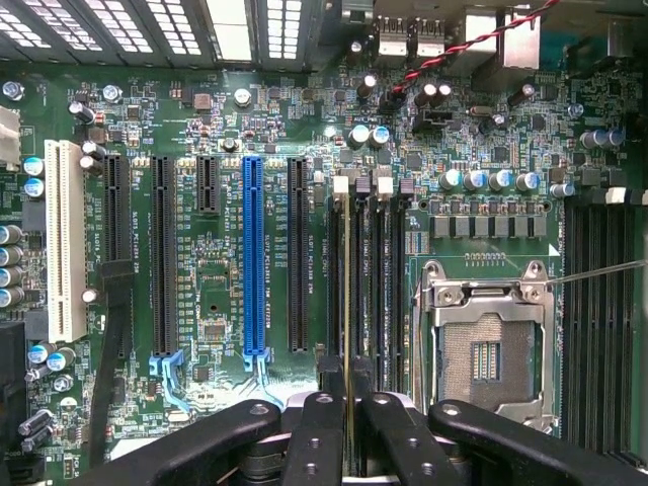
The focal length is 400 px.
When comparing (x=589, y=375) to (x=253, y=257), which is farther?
(x=589, y=375)

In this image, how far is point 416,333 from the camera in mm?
202

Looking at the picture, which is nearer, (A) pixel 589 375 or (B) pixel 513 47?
(B) pixel 513 47

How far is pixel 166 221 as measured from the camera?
18.4 centimetres

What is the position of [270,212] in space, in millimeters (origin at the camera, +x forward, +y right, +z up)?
(193, -25, 17)

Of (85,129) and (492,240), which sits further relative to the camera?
(492,240)

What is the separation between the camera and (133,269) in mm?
174

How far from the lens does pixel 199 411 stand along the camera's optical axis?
0.192 meters

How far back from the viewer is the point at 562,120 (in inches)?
8.26

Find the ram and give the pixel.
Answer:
(346,304)

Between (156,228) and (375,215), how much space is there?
10.4 centimetres

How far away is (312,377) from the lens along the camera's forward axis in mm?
198

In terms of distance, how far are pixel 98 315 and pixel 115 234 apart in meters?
0.040

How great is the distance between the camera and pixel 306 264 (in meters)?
0.194

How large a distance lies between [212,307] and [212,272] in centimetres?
1.7

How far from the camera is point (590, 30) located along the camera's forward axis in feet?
0.625

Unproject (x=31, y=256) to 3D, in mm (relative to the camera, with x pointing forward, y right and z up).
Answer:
(181, -134, -4)

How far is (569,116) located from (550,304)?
0.100 m

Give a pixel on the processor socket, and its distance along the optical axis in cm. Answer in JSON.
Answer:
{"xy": [486, 348], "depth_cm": 20.5}
